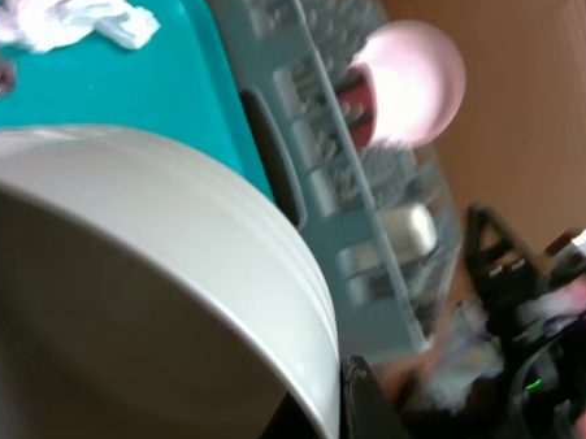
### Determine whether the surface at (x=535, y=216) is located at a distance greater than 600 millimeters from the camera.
yes

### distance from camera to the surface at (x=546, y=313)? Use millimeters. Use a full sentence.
The camera is separated from the surface at (x=546, y=313) by 406 millimeters.

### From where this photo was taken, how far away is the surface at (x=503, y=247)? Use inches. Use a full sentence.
From the viewpoint of this photo, the surface at (x=503, y=247) is 16 inches away.

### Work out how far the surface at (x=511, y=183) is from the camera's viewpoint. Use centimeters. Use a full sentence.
The surface at (x=511, y=183) lies at roughly 91 centimeters from the camera.

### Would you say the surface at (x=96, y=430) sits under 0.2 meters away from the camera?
yes

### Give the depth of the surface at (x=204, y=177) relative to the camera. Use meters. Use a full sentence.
From where the picture was taken, the surface at (x=204, y=177) is about 0.09 meters away.

